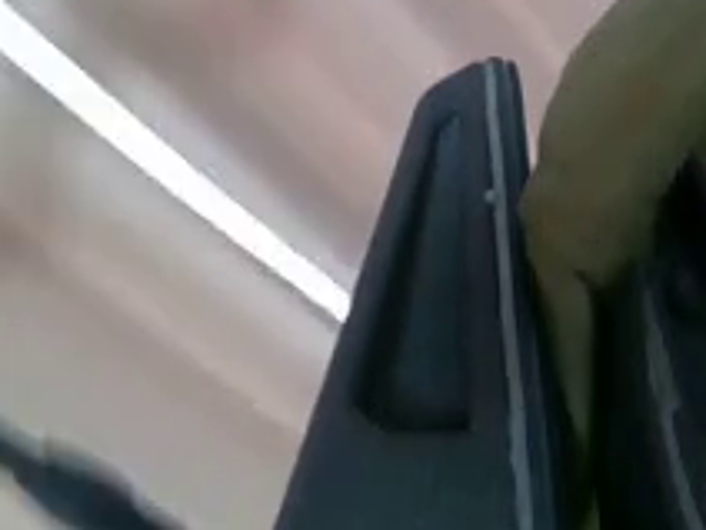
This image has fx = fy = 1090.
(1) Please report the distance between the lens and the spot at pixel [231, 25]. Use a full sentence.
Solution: As far as I can tell, the spot at pixel [231, 25] is 30.5 in from the camera.
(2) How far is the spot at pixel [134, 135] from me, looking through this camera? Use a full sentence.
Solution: Looking through the camera, the spot at pixel [134, 135] is about 31.5 in away.
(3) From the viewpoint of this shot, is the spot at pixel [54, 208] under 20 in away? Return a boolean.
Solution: False
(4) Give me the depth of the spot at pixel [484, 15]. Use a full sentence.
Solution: In this image, the depth of the spot at pixel [484, 15] is roughly 32.2 in.
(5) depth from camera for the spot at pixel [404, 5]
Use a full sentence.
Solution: The range from the camera to the spot at pixel [404, 5] is 31.4 in.
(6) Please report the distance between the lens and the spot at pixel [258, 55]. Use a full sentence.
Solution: The spot at pixel [258, 55] is at a depth of 31.2 in.
